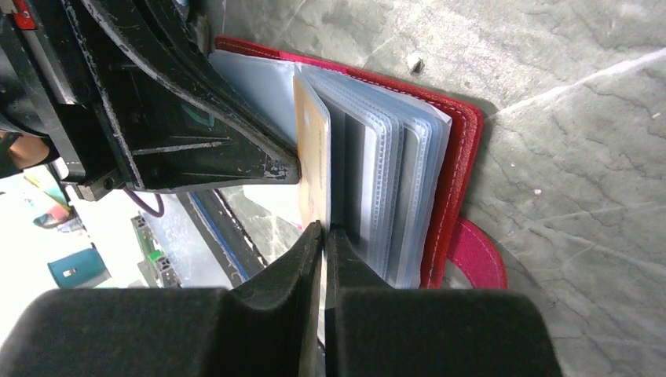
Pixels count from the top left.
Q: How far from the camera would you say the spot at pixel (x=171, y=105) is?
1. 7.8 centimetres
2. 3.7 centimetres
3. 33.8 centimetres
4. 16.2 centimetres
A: 4.
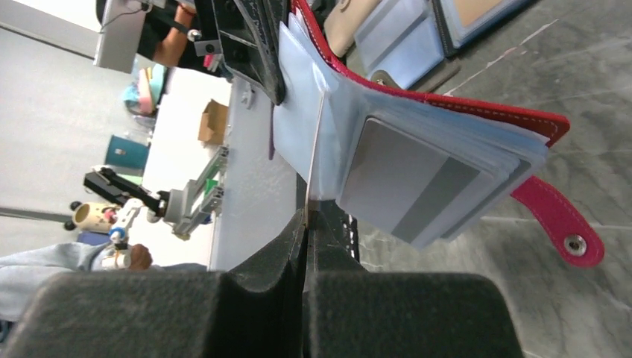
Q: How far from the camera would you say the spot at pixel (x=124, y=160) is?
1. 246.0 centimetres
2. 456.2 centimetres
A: 1.
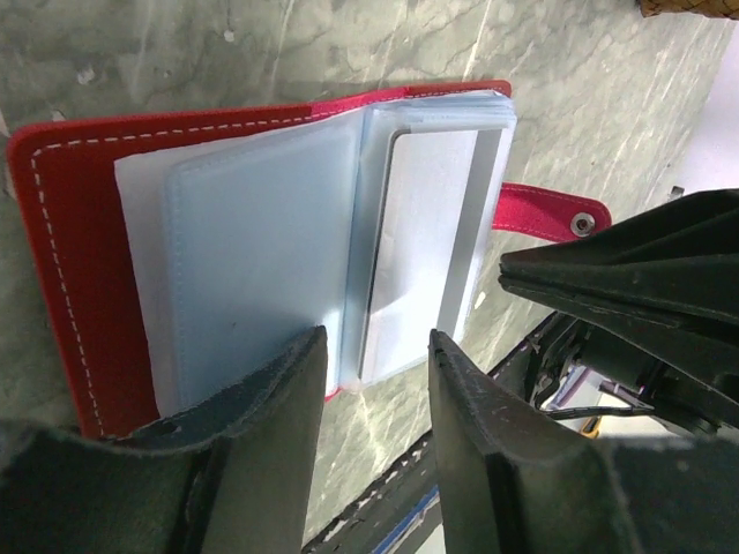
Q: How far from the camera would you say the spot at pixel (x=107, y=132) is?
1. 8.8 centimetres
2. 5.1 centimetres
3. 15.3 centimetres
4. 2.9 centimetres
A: 1.
